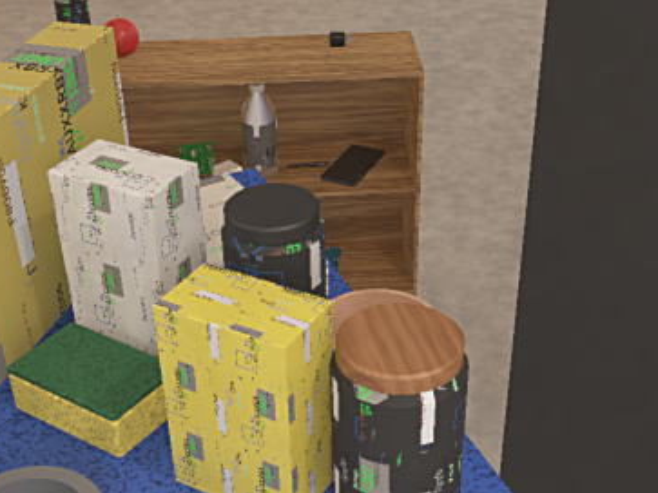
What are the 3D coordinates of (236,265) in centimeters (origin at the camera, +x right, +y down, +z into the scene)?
(-6.8, 1.4, 81.2)

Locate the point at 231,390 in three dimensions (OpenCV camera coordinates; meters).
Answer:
(-0.061, 0.090, 0.684)

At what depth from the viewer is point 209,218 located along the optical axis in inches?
39.46

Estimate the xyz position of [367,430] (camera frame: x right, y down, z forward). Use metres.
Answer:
(0.023, 0.112, 0.661)

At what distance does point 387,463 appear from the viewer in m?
0.669

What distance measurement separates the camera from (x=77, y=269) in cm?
84.2

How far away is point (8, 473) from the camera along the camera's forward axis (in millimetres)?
701

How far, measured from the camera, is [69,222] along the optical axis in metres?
0.820

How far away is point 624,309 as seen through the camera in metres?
1.198

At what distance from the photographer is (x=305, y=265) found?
31.91 inches

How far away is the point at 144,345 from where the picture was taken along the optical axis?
0.847 meters

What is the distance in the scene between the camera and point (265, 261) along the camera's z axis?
0.799 meters
